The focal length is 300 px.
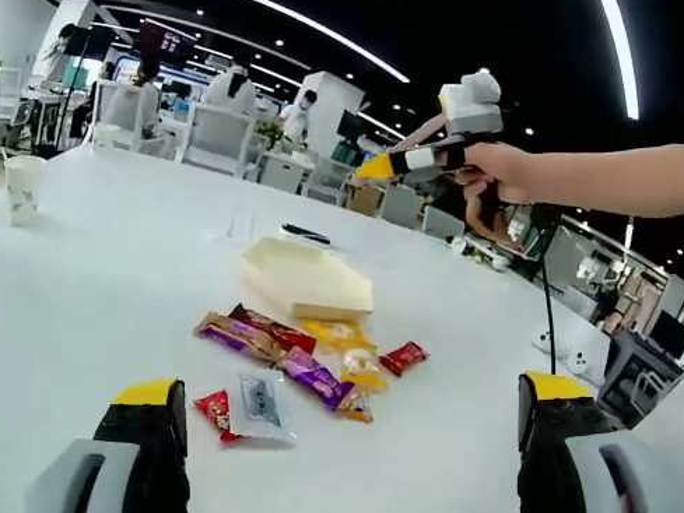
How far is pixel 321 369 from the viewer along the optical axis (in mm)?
265

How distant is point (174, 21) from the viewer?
11.190 ft

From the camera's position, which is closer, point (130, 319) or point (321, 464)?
point (321, 464)

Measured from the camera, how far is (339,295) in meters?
0.461

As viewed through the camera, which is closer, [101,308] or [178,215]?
[101,308]

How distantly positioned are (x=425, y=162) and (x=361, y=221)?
876 millimetres

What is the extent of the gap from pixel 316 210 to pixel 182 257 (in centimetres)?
69.4

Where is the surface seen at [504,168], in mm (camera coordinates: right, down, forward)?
(177, -95, 278)

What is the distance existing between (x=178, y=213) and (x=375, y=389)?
471 mm

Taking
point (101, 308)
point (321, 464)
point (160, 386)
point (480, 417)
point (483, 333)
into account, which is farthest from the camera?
point (483, 333)

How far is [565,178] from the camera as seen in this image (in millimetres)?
240

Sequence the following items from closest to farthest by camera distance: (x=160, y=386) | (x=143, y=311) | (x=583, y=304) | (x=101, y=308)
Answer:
(x=160, y=386) → (x=101, y=308) → (x=143, y=311) → (x=583, y=304)

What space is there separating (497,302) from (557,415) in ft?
2.904

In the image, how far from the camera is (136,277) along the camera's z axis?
286 millimetres

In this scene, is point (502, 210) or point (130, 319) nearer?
point (130, 319)

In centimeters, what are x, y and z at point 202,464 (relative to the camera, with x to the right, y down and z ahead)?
(-9.3, 13.9, 14.4)

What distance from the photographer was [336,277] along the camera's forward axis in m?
0.514

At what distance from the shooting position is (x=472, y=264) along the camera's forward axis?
1.283 m

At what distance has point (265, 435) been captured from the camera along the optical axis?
178 mm

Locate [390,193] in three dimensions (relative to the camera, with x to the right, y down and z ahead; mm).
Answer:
(689, -883, 4065)

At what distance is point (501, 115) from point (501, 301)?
0.758 metres

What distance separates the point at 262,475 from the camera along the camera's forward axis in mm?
156

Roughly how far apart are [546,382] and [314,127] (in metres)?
4.923
